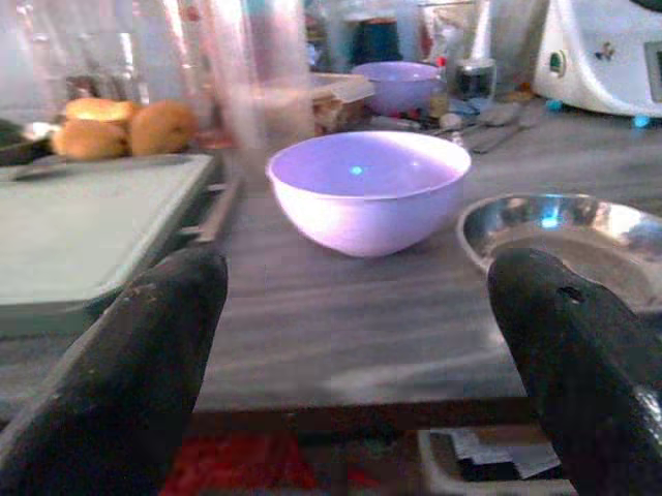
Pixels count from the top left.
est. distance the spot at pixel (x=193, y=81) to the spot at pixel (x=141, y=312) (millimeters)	541
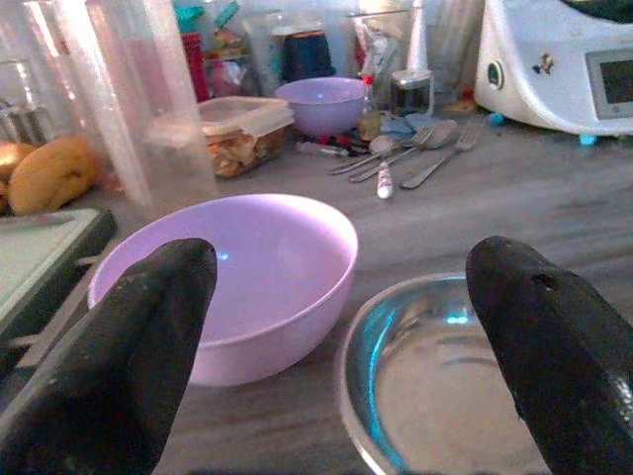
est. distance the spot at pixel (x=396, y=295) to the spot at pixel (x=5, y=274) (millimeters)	297
